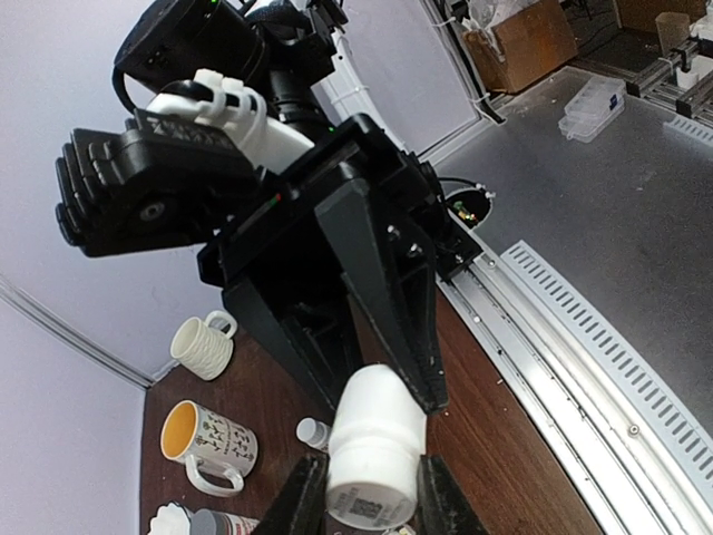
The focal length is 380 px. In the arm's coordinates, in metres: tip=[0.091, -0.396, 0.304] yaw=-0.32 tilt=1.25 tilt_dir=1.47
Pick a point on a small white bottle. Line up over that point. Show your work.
Small white bottle: pixel (313, 431)
Where the gripper would land: (370, 473)
Error right in the picture ≈ -0.215 m
Error up in the picture ≈ 0.122 m
Picture right, in the arm's axes = (cos(yaw), sin(yaw)) = (cos(-0.32), sin(-0.32)) = (0.949, -0.315)
Picture up, in the arm's axes = (-sin(yaw), cos(yaw)) = (0.315, 0.949)
Move = error right × picture right + error up × picture up = -0.215 × (0.949, -0.315) + 0.122 × (0.315, 0.949) = (-0.166, 0.184) m
Target = tip + move = (0.091, -0.396) + (-0.166, 0.184) = (-0.075, -0.212) m
Length of the move = √((-0.166)² + 0.184²) = 0.248 m
Lined up before moving (within 0.02 m)? 0.248 ≥ 0.02, so no
